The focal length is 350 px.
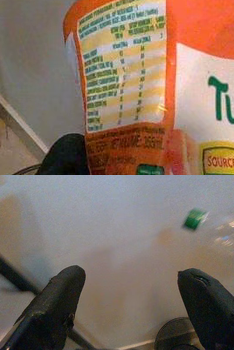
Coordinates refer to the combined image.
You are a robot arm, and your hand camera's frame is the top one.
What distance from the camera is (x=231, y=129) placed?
72 mm

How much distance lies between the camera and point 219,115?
2.84 inches

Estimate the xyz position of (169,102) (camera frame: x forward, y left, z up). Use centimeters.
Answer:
(7.1, -1.1, -0.3)

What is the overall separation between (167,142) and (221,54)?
23 mm

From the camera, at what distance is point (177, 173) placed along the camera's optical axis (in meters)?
0.068

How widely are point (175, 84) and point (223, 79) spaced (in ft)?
0.036

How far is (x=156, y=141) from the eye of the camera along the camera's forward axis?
7.0 cm

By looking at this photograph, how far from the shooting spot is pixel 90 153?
81mm

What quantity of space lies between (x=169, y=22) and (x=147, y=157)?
0.092 feet

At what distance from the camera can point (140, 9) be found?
76 mm

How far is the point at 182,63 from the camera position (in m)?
0.073

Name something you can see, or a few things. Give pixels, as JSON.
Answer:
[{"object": "empty clear plastic bottle", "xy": [161, 133]}]

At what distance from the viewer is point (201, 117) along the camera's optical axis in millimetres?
71

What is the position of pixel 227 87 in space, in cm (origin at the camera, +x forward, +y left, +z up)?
(7.5, -2.3, 0.0)

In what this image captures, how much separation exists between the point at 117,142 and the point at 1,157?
2.813 feet
